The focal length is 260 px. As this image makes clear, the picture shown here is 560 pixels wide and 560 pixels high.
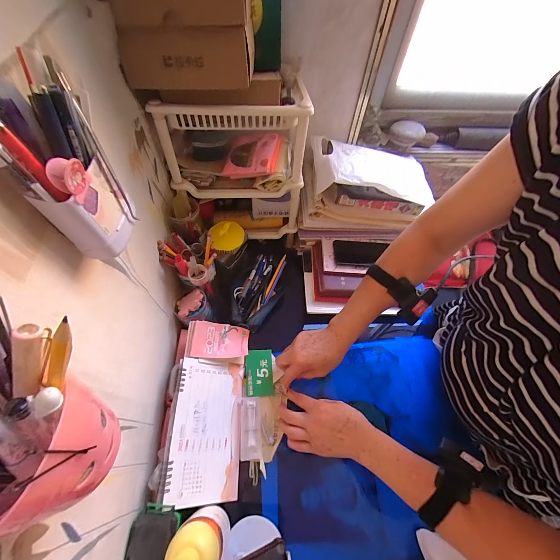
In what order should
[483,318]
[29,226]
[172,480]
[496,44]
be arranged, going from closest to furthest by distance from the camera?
[29,226], [483,318], [172,480], [496,44]

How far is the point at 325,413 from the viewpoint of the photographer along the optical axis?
0.442 meters

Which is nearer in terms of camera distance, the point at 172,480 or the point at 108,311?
the point at 108,311

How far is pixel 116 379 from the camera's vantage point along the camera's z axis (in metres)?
0.335

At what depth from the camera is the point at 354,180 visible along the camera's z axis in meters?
0.532

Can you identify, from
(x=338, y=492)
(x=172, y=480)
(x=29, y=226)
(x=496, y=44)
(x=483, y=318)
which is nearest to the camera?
(x=29, y=226)

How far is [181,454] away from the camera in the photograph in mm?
415

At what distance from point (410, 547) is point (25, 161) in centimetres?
68.1

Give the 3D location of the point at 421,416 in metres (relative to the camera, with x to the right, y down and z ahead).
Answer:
(0.277, 0.266, 0.513)

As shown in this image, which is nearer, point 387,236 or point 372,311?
point 372,311

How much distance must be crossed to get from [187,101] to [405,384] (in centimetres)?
65.0

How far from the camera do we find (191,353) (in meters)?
0.494

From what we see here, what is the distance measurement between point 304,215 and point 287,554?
571mm

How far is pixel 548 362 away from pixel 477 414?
196 millimetres

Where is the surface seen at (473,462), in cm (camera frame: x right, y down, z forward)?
(26.0, 24.6, 35.3)

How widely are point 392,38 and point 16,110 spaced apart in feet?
2.033

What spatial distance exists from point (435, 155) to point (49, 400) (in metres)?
0.875

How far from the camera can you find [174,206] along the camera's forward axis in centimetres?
52.6

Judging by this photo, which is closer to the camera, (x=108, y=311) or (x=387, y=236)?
(x=108, y=311)

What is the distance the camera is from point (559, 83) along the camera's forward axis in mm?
221

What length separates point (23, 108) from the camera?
7.94 inches

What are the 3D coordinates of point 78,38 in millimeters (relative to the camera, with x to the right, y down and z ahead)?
(-226, -270, 295)

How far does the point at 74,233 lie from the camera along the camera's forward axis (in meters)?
0.242
